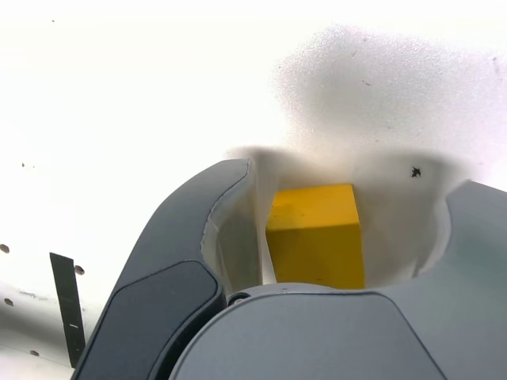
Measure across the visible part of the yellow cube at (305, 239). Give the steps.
Physical size ≈ 3.9 cm
Opposite edges: (267, 242), (361, 235)
Size in the image = √((361 - 267)² + (242 - 235)²) = 94 px
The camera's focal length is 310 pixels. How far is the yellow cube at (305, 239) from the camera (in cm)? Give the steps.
Depth = focal length × physical size / size in the image = 310 × 3.9 / 94 = 12.9 cm
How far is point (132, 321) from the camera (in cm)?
6.5
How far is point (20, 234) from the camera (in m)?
0.23
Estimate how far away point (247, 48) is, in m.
0.14
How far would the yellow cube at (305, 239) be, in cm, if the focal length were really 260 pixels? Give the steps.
Depth = focal length × physical size / size in the image = 260 × 3.9 / 94 = 10.8 cm
